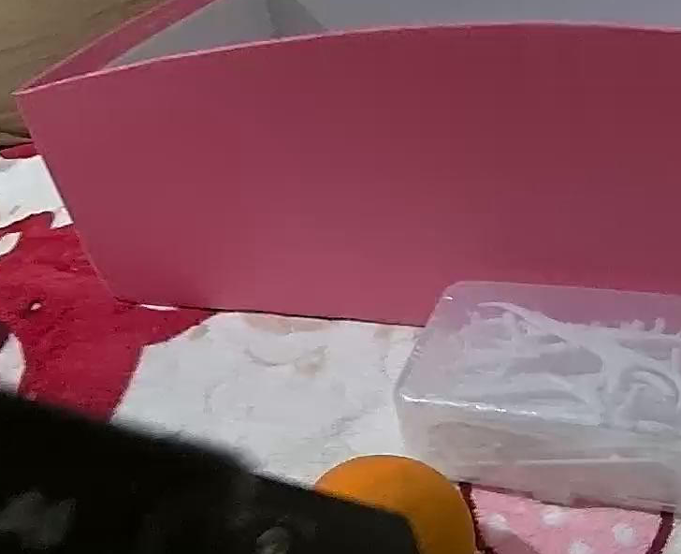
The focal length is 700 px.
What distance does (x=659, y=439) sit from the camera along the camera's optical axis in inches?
6.16

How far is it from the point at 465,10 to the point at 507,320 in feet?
0.786

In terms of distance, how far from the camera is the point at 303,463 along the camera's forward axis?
20.5 cm

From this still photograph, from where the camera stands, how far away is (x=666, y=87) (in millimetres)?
164

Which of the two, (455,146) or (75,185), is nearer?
(455,146)

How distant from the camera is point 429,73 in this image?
190 mm

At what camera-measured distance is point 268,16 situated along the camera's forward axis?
42.1cm

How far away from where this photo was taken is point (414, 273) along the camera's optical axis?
237 millimetres

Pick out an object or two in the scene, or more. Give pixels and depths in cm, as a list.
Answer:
- open pink box [451, 173]: 20.8 cm

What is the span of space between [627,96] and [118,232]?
20.6 cm

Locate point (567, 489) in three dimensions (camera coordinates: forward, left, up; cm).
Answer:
(17.0, -6.0, -5.4)

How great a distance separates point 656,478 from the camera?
0.158 m

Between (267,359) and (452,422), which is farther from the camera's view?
(267,359)

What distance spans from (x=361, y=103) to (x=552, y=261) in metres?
0.075

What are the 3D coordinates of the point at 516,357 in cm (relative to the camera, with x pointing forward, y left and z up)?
(19.0, -4.9, -2.2)

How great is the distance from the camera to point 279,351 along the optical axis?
258 mm

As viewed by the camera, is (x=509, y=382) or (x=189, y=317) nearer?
(x=509, y=382)

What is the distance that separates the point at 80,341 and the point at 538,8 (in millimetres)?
288
